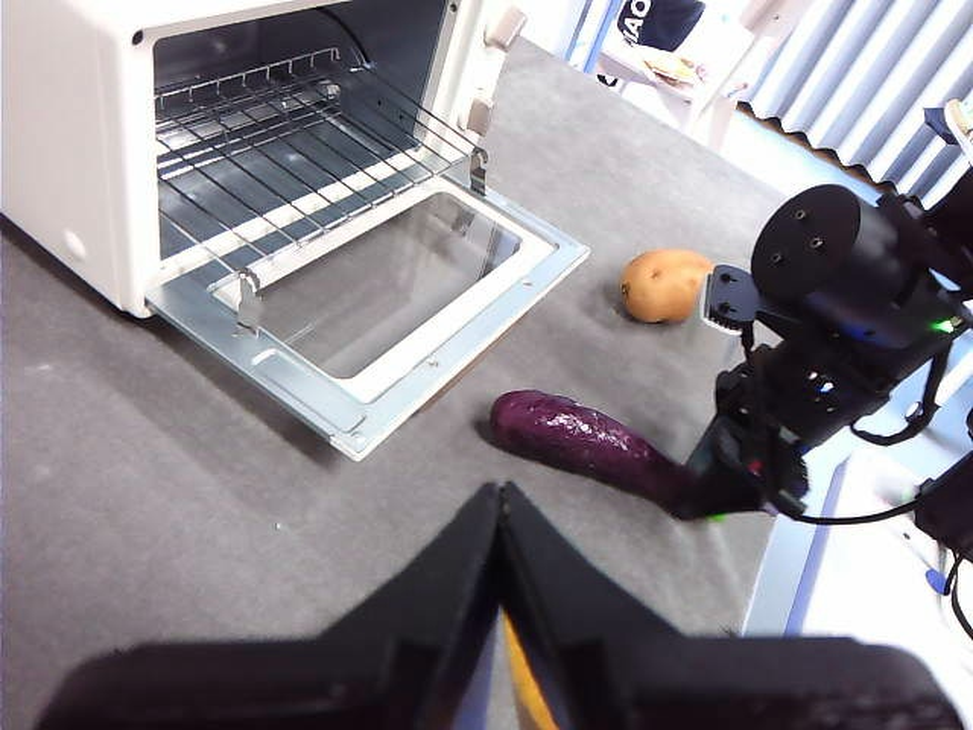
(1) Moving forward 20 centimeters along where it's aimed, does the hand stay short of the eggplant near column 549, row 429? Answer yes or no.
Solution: yes
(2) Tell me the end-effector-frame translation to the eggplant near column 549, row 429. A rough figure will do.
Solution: Using the gripper's own axes, the move from the fingertips to the eggplant near column 549, row 429 is 0.03 meters right, 0.12 meters down and 0.29 meters forward.
